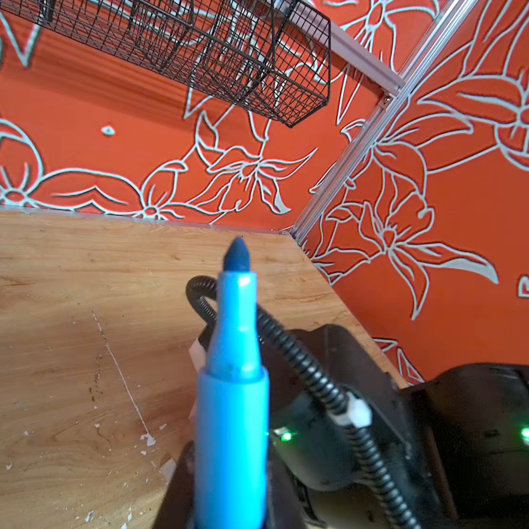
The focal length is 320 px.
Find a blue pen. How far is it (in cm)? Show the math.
Location: (231, 425)
Edge pixels: (197, 401), (268, 403)
Span in pixels = √((268 − 197)² + (403 − 401)²) = 71 px
Physical span ≈ 1.4 cm
Depth = focal length × physical span ÷ span in pixels = 320 × 1.4 ÷ 71 = 6.3 cm
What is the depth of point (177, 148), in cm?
58.4
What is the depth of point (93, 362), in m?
0.382
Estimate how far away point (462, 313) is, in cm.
64.8
